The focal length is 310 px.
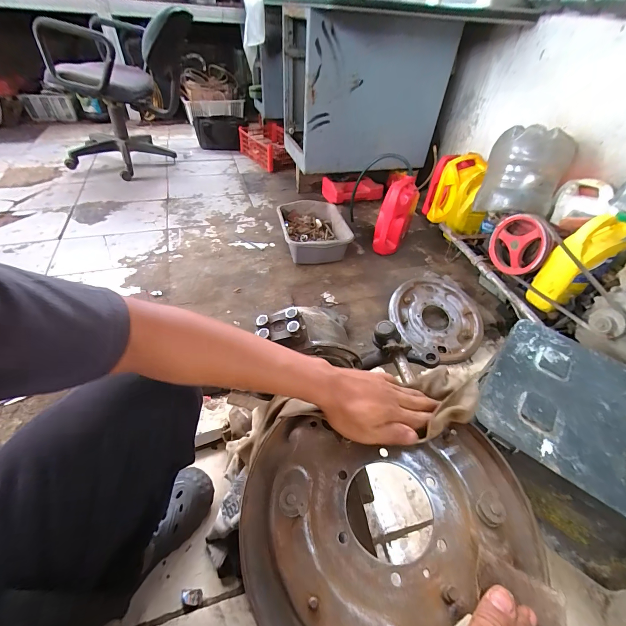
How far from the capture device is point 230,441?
0.670 metres

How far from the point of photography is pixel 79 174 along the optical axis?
5.048ft

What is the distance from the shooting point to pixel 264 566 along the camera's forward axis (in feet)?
0.983

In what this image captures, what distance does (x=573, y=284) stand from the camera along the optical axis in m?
0.839

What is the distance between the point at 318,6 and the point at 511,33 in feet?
2.060

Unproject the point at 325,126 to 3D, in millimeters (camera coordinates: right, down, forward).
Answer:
(48, -719, 1195)

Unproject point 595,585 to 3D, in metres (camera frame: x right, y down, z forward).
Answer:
(0.520, 0.501, 0.569)

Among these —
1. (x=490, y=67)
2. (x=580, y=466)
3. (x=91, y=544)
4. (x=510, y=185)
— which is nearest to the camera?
(x=91, y=544)

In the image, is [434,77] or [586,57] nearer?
[586,57]

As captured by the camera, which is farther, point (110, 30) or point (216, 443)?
point (110, 30)

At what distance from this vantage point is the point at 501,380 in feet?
2.057

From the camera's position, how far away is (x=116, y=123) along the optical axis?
55.67 inches

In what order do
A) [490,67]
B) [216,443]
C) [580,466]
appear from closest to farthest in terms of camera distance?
[580,466] < [216,443] < [490,67]

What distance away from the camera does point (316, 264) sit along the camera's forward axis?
1.180 metres

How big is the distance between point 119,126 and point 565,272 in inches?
71.42

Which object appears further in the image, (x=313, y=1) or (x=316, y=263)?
(x=316, y=263)

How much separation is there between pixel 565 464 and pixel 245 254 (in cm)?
109.0

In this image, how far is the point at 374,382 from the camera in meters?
0.374

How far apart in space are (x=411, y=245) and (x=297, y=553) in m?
1.199

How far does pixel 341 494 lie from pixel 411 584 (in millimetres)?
95

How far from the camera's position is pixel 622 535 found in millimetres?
483

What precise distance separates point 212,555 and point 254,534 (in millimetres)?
346

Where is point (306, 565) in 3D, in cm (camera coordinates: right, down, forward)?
(-0.6, 23.8, 29.3)
